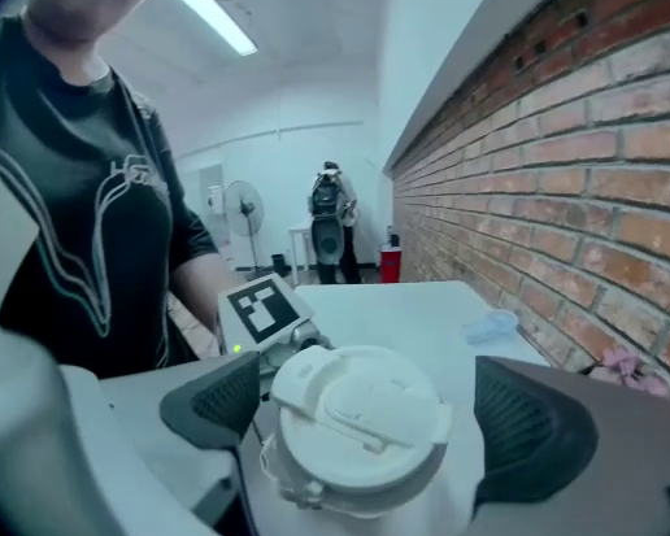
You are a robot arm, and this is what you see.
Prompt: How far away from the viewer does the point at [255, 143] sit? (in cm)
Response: It's roughly 241.3 centimetres from the lens.

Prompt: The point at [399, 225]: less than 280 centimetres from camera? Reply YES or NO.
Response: YES

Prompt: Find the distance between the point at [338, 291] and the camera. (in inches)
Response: Approximately 24.0 inches.

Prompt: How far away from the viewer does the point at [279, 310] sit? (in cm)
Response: 17.8 centimetres.

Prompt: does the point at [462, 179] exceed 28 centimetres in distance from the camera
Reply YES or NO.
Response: YES

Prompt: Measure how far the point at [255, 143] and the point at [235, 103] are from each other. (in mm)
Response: About 759 millimetres.

